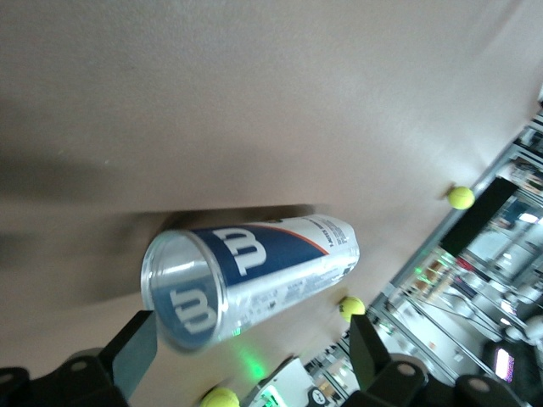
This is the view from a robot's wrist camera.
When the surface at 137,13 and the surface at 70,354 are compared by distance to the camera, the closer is the surface at 137,13.
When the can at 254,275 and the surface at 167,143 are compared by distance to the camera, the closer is the surface at 167,143.
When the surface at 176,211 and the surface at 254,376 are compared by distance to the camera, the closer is the surface at 176,211.
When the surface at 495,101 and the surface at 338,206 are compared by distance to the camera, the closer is the surface at 338,206.
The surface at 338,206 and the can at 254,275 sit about 231 mm from each other.
